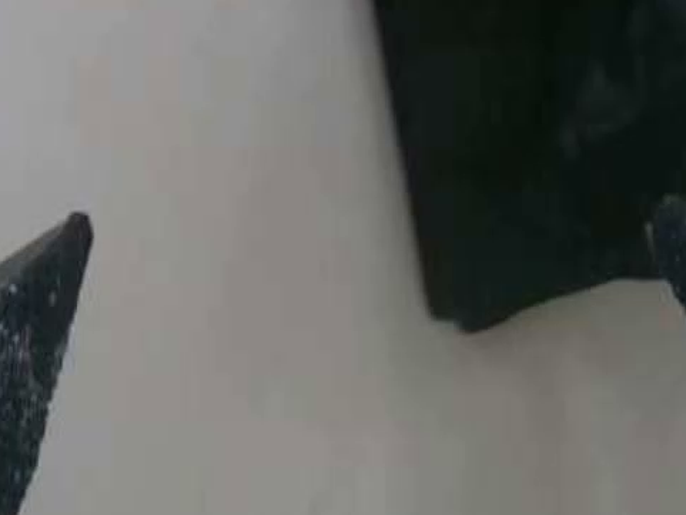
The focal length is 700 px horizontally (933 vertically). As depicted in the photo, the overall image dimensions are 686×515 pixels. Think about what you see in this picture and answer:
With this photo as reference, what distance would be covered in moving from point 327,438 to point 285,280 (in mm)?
75

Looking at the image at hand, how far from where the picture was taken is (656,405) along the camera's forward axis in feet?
1.743

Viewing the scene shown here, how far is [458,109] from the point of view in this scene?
362mm

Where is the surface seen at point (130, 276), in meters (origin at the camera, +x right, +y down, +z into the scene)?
(-0.118, 0.007, 0.385)

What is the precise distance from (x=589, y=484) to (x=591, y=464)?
0.034ft

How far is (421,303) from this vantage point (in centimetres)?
42.8

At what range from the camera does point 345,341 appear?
0.426 m

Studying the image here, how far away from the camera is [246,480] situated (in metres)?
0.413

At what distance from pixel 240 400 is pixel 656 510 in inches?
12.64

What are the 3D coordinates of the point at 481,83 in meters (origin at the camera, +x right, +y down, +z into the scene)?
(0.070, -0.066, 0.352)

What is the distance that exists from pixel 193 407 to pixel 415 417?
0.138 m

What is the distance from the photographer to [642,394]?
525mm

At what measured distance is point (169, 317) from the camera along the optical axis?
394mm

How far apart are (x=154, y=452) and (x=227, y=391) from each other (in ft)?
0.158

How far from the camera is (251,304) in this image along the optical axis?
407mm

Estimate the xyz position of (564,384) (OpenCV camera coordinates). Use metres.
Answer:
(0.153, 0.065, 0.500)

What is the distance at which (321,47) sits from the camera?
41.3cm
